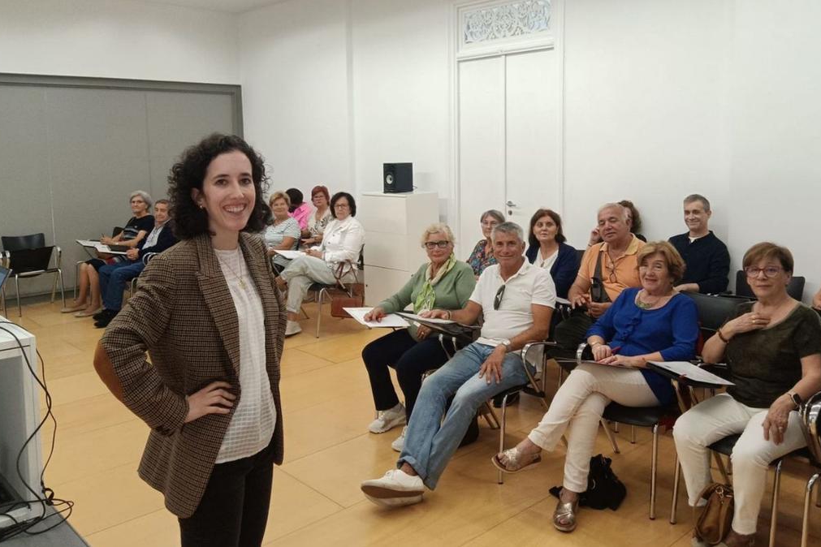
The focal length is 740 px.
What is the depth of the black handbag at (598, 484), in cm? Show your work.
Edge pixels: (548, 489), (626, 489)
Physical span ≈ 36.5 cm
Span in the image = 626 − 548 = 78 px
Depth = focal length × physical span ÷ span in the image = 740 × 36.5 ÷ 78 = 346.3 cm
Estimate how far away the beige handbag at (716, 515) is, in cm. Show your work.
Edge pixels: (723, 483), (708, 546)
Physical span ≈ 26.7 cm
Span in the image = √((723 − 708)² + (546 − 483)²) = 65 px
Depth = focal length × physical span ÷ span in the image = 740 × 26.7 ÷ 65 = 304.0 cm
